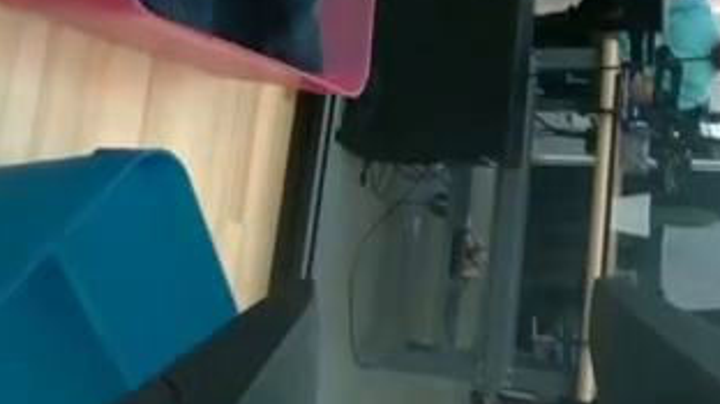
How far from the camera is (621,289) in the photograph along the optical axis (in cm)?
9.8

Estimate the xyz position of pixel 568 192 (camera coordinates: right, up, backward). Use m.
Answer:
(0.850, 0.038, -2.997)

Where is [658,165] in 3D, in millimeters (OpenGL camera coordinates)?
(1194, 147, -2922)

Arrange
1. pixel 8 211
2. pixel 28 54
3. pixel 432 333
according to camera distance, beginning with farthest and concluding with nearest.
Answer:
pixel 432 333 > pixel 28 54 > pixel 8 211

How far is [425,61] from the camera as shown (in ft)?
7.976

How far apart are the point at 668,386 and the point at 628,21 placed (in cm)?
297.7

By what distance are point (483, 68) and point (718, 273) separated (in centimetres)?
114.9

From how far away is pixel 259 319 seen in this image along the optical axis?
8.8 centimetres

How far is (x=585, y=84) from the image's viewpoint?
285.7 centimetres

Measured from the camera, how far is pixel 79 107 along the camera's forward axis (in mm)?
294

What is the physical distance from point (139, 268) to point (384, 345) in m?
2.654

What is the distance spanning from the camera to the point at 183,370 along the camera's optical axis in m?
0.075

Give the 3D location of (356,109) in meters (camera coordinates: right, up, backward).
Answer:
(-0.007, 0.297, -2.400)

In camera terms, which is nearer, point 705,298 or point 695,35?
point 705,298

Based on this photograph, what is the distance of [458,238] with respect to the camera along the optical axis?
9.743ft

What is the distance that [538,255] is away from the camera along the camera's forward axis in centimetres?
298.4

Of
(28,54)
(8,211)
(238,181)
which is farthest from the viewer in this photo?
(238,181)

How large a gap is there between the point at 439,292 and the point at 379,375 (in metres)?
0.401

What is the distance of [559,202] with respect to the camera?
118.26 inches

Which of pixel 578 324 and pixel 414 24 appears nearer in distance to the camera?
pixel 414 24

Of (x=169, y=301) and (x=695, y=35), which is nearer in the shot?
(x=169, y=301)

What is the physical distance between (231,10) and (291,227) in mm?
142

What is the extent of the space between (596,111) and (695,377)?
2.764m
